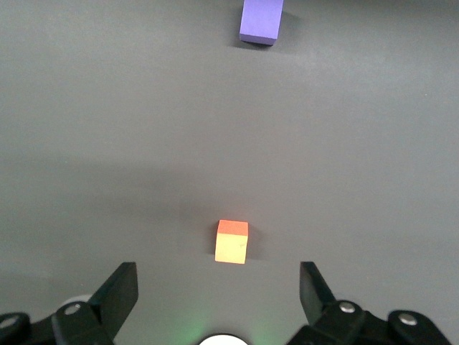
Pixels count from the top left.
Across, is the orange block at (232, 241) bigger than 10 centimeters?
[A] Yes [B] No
B

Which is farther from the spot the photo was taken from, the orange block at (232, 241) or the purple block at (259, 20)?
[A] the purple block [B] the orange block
B

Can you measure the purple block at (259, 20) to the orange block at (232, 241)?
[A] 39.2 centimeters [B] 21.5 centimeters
A

